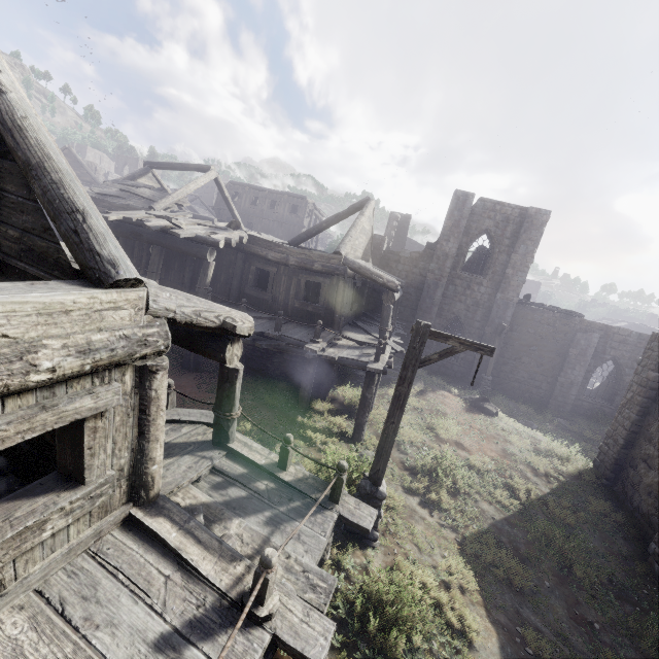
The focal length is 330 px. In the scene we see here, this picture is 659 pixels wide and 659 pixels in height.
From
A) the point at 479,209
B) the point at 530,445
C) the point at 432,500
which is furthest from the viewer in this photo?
the point at 479,209

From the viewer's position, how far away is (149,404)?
4.00m

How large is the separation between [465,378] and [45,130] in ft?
78.1

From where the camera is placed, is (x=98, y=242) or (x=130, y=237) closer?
(x=98, y=242)

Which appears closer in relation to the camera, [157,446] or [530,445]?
[157,446]

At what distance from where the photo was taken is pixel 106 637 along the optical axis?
317cm

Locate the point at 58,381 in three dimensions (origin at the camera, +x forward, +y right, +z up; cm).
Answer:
(298, -246, -47)

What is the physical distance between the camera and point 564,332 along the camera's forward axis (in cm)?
2152

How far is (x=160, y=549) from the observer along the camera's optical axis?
13.5ft

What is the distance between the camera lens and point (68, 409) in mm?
3041

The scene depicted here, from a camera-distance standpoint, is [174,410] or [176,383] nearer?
[174,410]

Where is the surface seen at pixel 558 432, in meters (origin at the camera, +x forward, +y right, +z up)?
(18.45, 12.83, -5.80)

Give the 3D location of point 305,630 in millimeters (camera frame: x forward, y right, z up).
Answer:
(3764, -276, -3440)

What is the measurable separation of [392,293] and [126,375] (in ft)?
35.6

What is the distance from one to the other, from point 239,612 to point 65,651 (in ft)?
5.23

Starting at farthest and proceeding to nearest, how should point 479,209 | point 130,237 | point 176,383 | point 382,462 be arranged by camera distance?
point 479,209, point 130,237, point 176,383, point 382,462

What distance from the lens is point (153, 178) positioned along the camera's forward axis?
67.7 ft

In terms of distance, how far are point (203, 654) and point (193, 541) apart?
1.22m

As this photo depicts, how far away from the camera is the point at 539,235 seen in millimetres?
20922

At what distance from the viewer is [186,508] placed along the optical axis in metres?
4.75

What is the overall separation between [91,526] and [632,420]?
1581 centimetres

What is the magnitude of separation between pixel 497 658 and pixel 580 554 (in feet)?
16.3

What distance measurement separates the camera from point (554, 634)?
6715mm
